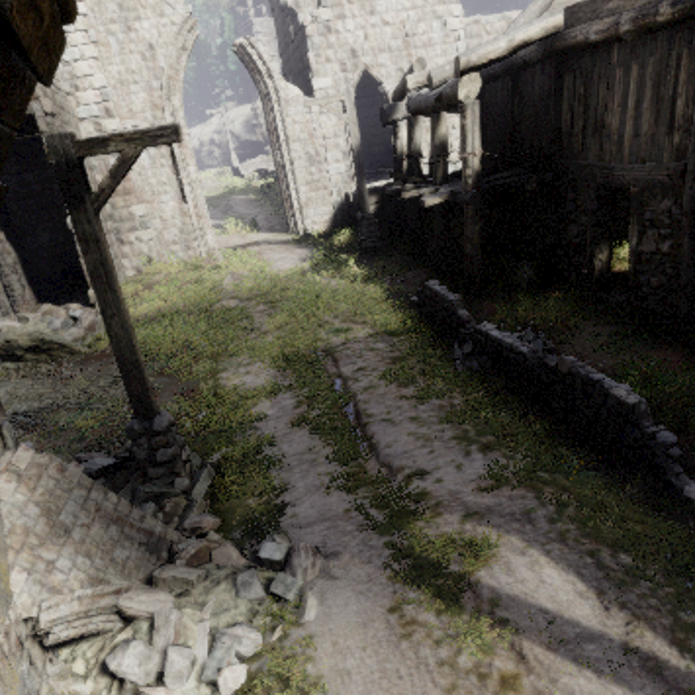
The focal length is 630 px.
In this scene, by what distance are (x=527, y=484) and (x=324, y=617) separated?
3.11 meters

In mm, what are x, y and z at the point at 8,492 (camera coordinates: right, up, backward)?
(-3363, -1467, -6090)

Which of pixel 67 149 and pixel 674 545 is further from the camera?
pixel 67 149

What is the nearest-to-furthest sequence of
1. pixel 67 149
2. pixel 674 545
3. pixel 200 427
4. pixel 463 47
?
pixel 674 545
pixel 67 149
pixel 200 427
pixel 463 47

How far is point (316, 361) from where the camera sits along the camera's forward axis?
1289cm

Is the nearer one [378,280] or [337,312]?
[337,312]

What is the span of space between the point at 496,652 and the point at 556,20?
13.4m

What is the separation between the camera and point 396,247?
21.7m

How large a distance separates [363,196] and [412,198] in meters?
2.24

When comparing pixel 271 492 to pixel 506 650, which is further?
pixel 271 492

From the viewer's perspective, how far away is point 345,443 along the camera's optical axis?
937 centimetres

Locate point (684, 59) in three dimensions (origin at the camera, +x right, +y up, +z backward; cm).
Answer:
(543, 451, -1089)

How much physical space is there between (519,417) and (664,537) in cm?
303

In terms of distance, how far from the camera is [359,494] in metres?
7.97

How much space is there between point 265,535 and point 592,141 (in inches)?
429

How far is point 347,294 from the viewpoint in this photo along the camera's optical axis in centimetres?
1705

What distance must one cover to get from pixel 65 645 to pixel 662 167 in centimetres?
1173

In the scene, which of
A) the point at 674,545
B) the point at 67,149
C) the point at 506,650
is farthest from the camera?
the point at 67,149

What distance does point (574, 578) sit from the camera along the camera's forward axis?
5.83 metres

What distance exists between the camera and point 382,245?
21426mm

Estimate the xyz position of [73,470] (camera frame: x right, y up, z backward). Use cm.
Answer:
(-305, -141, -685)

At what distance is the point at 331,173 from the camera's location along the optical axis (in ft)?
83.8

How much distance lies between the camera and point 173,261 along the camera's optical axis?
2471 cm
